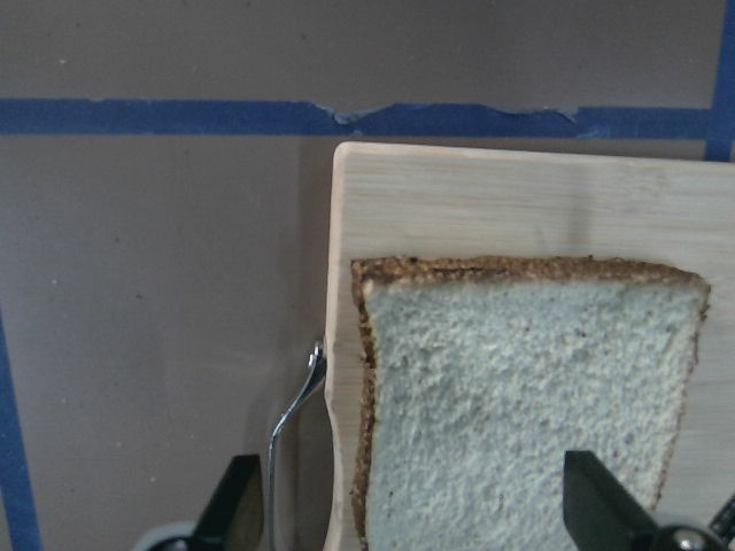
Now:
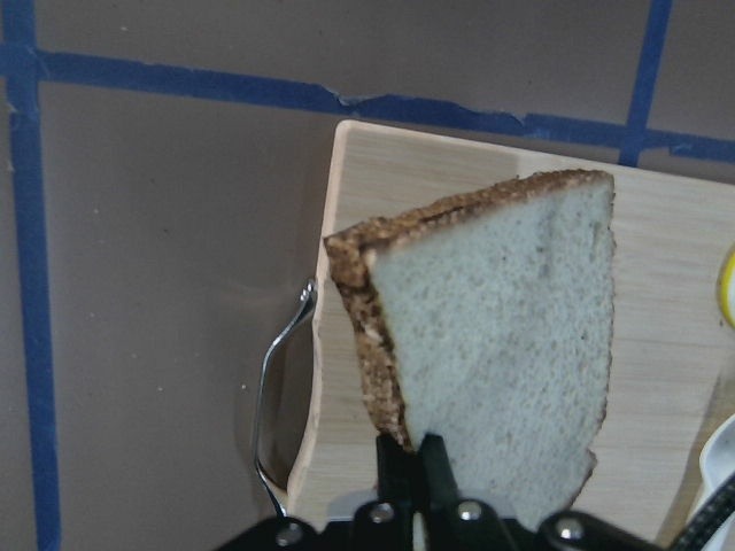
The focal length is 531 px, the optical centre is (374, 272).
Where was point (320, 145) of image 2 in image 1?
[316, 175]
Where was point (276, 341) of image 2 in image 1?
[284, 416]
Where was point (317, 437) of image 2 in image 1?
[342, 531]
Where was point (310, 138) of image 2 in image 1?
[303, 168]
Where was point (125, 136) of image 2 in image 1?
[78, 188]
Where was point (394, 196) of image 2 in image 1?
[413, 232]
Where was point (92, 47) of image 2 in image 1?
[27, 86]
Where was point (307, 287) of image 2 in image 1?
[314, 351]
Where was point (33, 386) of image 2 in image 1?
[10, 485]
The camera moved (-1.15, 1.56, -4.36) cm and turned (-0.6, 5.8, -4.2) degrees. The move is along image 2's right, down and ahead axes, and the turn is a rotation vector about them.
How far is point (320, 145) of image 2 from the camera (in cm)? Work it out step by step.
Same point in image 1: (316, 175)
Lens distortion: small
With the camera's turn undone = (316, 175) rotated by (0.6, -5.8, 4.2) degrees = (268, 162)
Disparity in x = 268 - 320 = -52 px
Pixels from centre = 268 - 374 = -106 px
Depth = (focal length * move right - pixels from centre * move ahead) / disparity = (531 * (-1.15) - (-106) * (-4.36)) / (-52) = (-610.65 - 462.16) / (-52) = -1072.81 / (-52) = 20.6 cm
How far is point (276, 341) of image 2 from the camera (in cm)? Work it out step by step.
Same point in image 1: (284, 416)
Lens distortion: small
With the camera's turn undone = (284, 416) rotated by (0.6, -5.8, 4.2) degrees = (217, 404)
Disparity in y = 404 - 341 = 63 px
Pixels from centre = 404 - 272 = 132 px
Depth = (focal length * move down - pixels from centre * move ahead) / disparity = (531 * 1.56 - 132 * (-4.36)) / 63 = (828.36 - (-575.52)) / 63 = 1403.88 / 63 = 22.3 cm
